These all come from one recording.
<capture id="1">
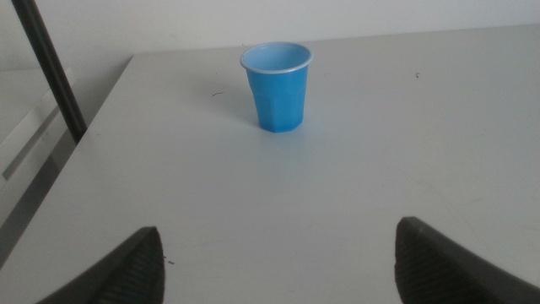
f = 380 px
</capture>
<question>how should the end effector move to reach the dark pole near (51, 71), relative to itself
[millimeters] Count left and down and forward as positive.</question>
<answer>233, -1, 310</answer>
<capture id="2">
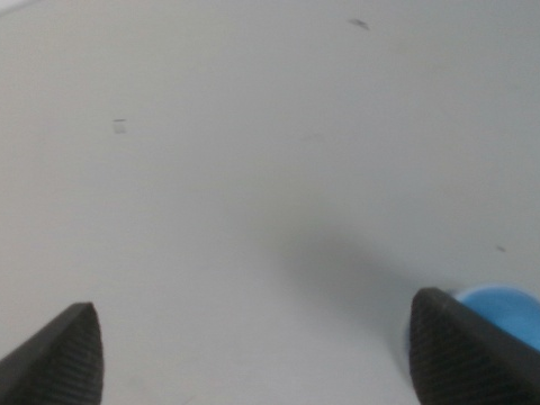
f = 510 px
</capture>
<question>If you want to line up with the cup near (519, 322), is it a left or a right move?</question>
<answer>right</answer>
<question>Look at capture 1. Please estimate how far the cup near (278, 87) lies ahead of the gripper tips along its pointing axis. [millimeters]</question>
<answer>262</answer>
